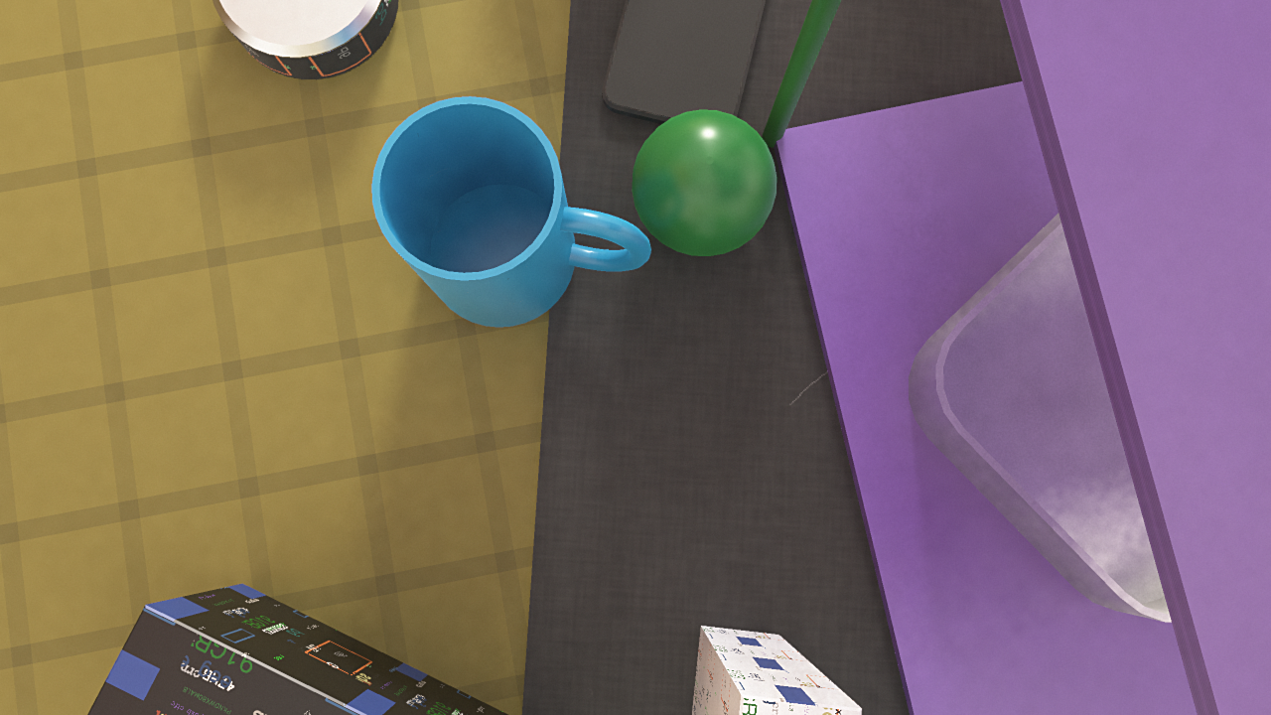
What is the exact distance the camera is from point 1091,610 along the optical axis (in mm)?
472

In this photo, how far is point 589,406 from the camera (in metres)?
0.492

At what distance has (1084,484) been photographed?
1.565 ft

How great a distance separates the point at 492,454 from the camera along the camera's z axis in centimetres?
49.1

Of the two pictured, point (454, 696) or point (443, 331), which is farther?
point (443, 331)

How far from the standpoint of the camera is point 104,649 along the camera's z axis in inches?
18.78

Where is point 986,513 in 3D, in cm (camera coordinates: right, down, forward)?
(16.4, 7.3, 47.8)

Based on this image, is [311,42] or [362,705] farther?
[311,42]

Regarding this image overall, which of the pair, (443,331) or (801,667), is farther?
(443,331)

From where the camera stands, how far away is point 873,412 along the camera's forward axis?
19.05 inches

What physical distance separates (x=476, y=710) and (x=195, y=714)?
122mm

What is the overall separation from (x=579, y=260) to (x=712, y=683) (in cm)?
19.5

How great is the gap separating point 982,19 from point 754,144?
0.163m

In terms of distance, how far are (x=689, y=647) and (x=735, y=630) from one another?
0.023 m

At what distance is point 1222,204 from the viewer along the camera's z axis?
0.723 ft

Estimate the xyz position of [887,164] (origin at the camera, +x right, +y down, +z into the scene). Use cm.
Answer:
(12.3, -9.4, 50.1)

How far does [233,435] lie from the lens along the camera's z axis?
49.1 centimetres

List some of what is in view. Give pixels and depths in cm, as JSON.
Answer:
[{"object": "mug", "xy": [489, 211], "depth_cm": 50.1}]
